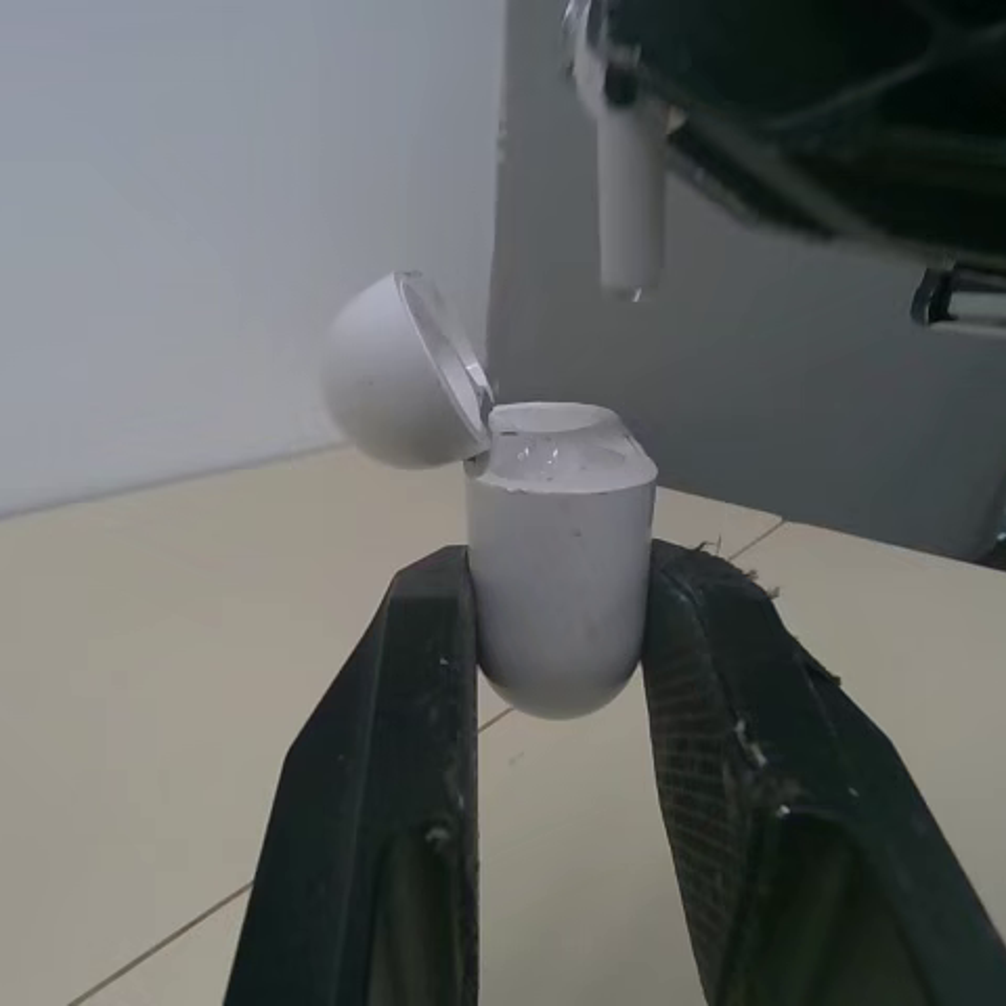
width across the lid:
1.6 centimetres
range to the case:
8.1 centimetres
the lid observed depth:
8.0 centimetres
